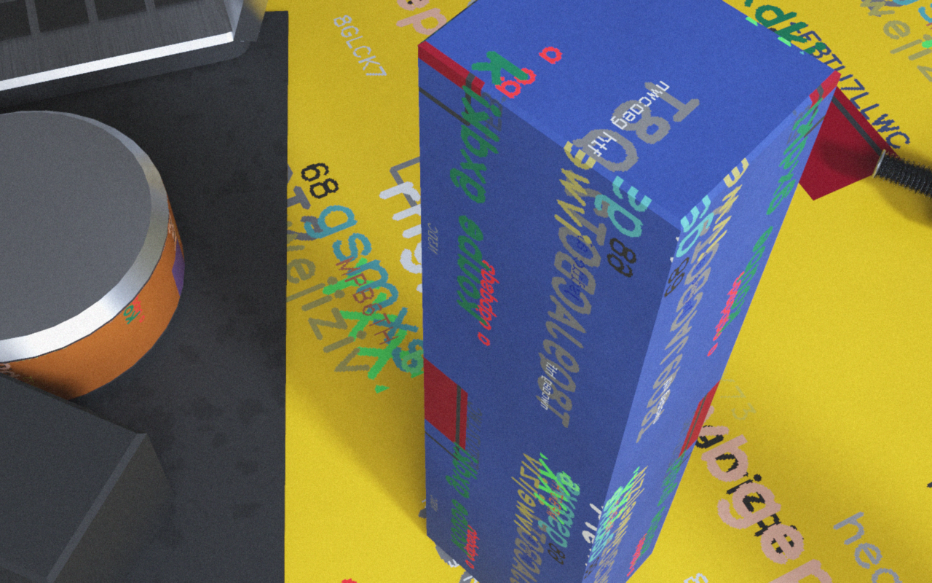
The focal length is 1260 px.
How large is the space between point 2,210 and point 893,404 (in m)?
0.256

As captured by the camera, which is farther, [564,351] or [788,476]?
[788,476]

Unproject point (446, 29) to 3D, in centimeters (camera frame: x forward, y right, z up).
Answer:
(18.1, -0.3, 3.7)

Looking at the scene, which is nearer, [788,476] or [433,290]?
[433,290]

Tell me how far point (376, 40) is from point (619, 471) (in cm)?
24.3

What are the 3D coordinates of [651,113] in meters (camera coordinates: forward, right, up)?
(0.173, 0.025, 0.024)

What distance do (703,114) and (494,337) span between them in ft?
0.222

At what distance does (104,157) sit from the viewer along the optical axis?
1.176ft

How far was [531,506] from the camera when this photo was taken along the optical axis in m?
0.267

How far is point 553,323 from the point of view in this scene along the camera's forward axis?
206 millimetres

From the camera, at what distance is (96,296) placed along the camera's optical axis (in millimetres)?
333

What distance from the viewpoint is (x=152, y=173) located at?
1.175 ft

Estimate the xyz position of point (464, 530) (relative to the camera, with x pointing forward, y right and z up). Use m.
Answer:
(0.311, 0.000, -0.059)

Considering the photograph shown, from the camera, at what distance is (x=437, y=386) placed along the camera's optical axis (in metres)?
0.261

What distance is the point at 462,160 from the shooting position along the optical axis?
0.193 m

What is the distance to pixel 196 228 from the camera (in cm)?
38.8

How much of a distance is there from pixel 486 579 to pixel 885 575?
10.7cm

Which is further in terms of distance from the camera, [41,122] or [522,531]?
[41,122]

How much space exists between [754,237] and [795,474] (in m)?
0.168

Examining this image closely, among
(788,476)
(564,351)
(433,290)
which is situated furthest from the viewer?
(788,476)

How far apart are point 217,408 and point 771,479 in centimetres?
15.6

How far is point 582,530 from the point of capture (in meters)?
0.255

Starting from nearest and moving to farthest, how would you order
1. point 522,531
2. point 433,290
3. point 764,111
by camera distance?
1. point 764,111
2. point 433,290
3. point 522,531
